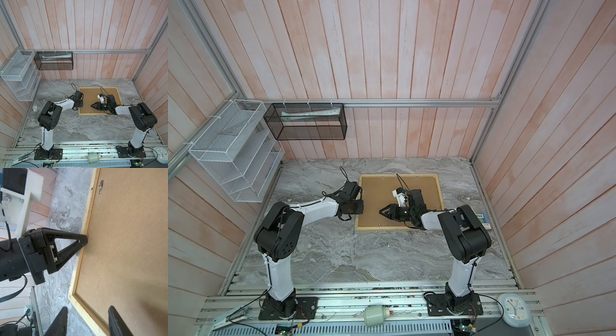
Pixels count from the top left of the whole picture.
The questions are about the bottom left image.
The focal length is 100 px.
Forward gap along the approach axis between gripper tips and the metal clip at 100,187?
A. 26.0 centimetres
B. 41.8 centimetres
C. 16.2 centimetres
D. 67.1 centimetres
C.

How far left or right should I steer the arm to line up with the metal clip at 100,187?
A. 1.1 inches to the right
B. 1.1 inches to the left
A.

